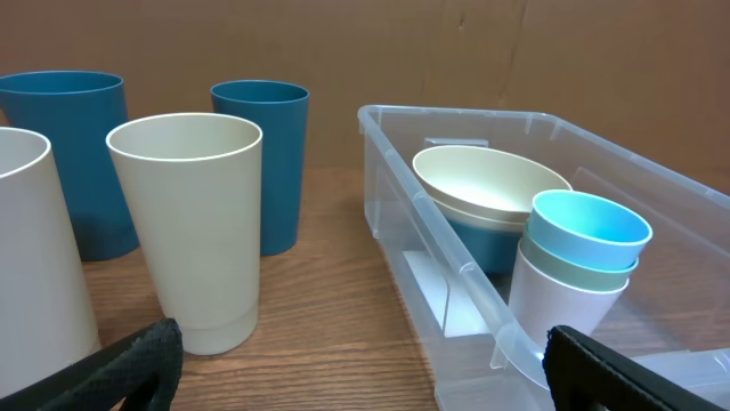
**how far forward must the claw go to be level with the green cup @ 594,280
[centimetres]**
12.7

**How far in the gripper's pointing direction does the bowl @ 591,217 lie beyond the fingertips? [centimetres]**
18.3

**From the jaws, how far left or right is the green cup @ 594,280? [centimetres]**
15.2 right

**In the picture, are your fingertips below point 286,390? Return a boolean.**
False

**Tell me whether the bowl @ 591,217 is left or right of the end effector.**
right

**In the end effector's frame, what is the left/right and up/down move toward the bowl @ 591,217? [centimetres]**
17.6 right, then 6.2 down

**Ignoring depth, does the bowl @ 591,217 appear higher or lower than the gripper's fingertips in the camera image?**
Higher

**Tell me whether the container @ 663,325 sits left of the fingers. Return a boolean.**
False

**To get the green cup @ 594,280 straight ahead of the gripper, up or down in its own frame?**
down

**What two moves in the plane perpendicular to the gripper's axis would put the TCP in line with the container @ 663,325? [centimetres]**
28.7 right, then 18.7 down

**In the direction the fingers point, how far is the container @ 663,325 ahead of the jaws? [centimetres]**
19.7

